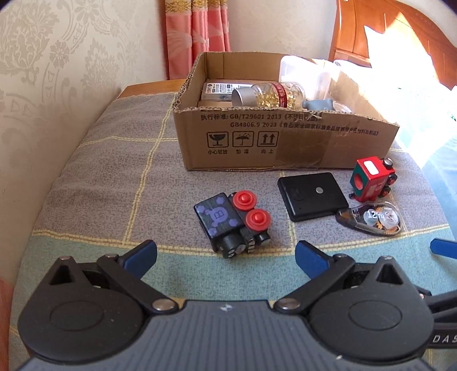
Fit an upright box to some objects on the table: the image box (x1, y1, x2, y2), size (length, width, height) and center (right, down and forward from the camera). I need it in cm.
1. black toy train: [194, 190, 271, 258]; [5.1, 4.8, 3.6]; [0.4, 3.2, 17.1] cm

